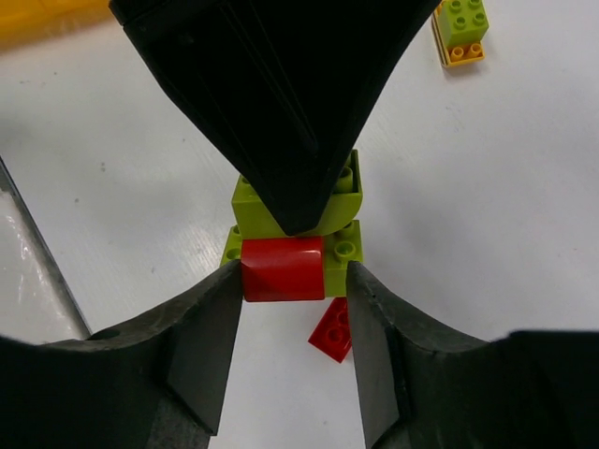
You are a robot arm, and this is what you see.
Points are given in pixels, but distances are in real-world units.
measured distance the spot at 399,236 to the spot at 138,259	237 millimeters.
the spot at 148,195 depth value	346 millimeters.
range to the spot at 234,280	131 millimeters.
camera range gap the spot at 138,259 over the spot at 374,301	241 millimeters.
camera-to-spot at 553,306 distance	303 millimeters.
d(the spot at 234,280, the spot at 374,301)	56 millimeters.
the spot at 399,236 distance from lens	322 millimeters.
